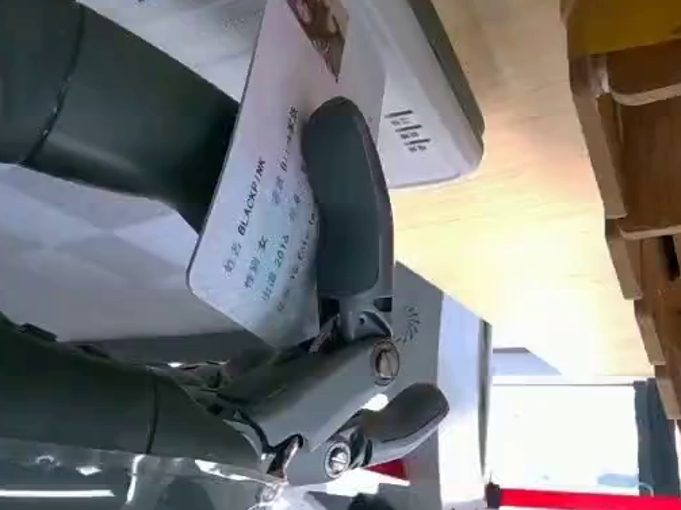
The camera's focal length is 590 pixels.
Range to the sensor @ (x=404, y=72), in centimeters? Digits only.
14
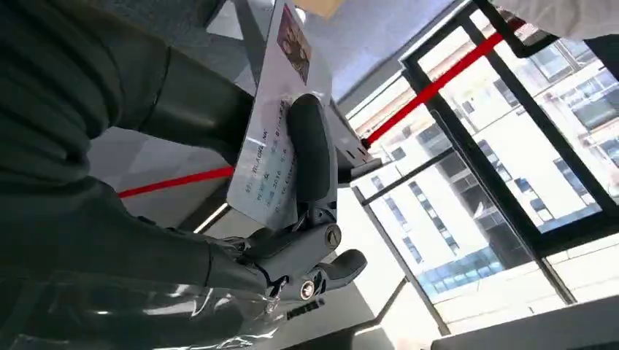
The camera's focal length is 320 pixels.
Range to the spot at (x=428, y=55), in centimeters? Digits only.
340
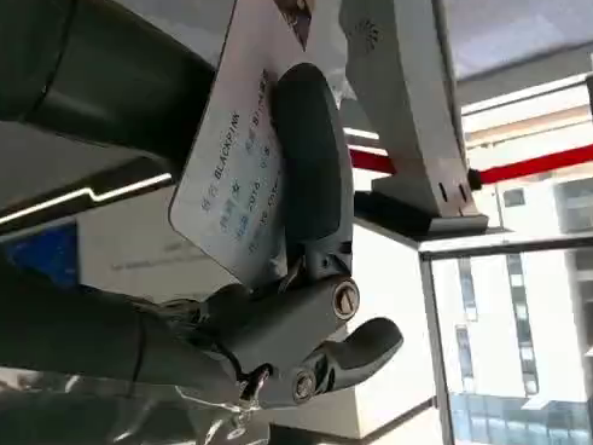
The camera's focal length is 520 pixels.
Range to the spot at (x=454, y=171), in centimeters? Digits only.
130
